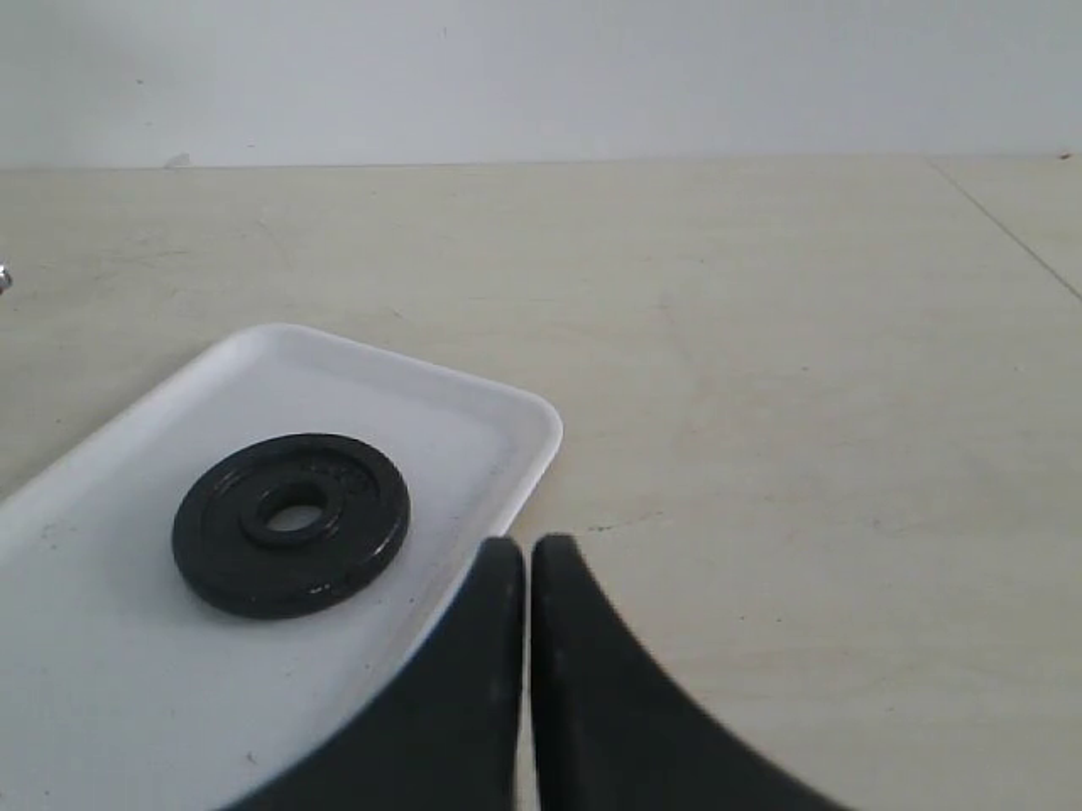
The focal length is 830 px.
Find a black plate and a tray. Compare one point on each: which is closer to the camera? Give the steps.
Black plate: at (291, 522), depth ≈ 35.3 cm
Tray: at (431, 424), depth ≈ 40.7 cm
Compare the depths: 35.3 < 40.7
Closer to the camera: black plate
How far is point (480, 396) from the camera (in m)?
0.419
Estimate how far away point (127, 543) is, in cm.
34.5
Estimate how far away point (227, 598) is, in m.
0.312
